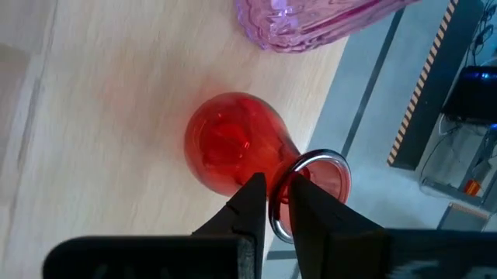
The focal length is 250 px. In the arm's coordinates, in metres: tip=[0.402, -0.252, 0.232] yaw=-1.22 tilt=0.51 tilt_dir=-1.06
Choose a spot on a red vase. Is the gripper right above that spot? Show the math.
Red vase: at (238, 144)
Where the gripper would land: (249, 162)
Error right in the image ~ 0.000 m
Error up in the image ~ 0.008 m
Image right, in the arm's axes = (cos(yaw), sin(yaw)) = (cos(-1.22), sin(-1.22)) = (0.344, -0.939)
Image up, in the arm's axes = (-sin(yaw), cos(yaw)) = (0.939, 0.344)
Move = error right * image right + error up * image up = 0.000 * (0.344, -0.939) + 0.008 * (0.939, 0.344) = (0.008, 0.003) m
New position = tip + move = (0.402, -0.252) + (0.008, 0.003) = (0.410, -0.249) m
Distance to move = sqrt(0.008**2 + 0.003**2) = 0.009 m
Lined up (within 0.02 m)? 0.009 < 0.02, so yes
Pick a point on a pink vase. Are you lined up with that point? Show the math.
Pink vase: at (289, 25)
Where the gripper would land: (249, 162)
Error right in the image ~ 0.036 m
Error up in the image ~ 0.071 m
Image right, in the arm's axes = (cos(yaw), sin(yaw)) = (cos(-1.22), sin(-1.22)) = (0.344, -0.939)
Image up, in the arm's axes = (-sin(yaw), cos(yaw)) = (0.939, 0.344)
Move = error right * image right + error up * image up = 0.036 * (0.344, -0.939) + 0.071 * (0.939, 0.344) = (0.079, -0.009) m
New position = tip + move = (0.402, -0.252) + (0.079, -0.009) = (0.481, -0.261) m
Distance to move = sqrt(0.079**2 + (-0.009)**2) = 0.080 m
Lined up (within 0.02 m)? 0.080 >= 0.02, so no
